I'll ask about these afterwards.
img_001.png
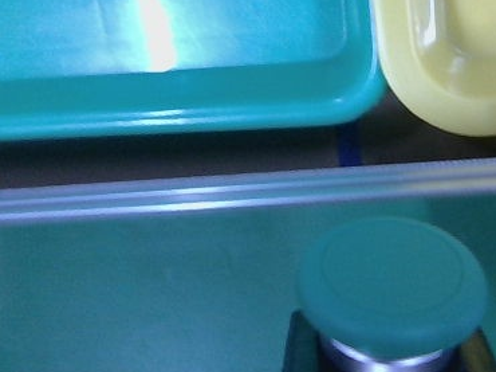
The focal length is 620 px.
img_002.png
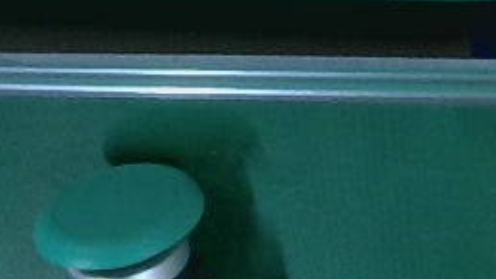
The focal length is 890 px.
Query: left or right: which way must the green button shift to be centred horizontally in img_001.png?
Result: left
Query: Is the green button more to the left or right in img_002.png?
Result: left
